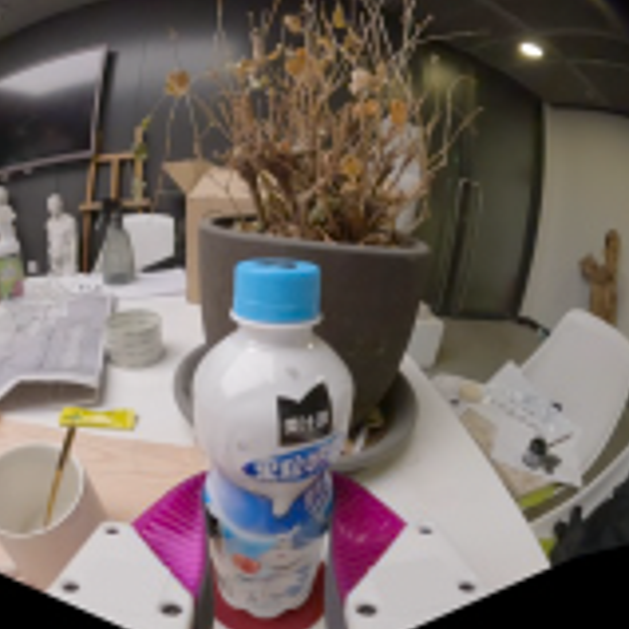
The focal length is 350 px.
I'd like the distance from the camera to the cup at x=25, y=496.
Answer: 0.160 m
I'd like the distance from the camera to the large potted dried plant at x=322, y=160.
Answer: 0.285 m
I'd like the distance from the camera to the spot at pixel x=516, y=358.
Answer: 2.577 m
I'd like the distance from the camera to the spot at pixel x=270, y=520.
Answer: 0.103 m
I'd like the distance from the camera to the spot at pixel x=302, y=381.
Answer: 0.095 m
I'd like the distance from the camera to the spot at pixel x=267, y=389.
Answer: 0.091 m
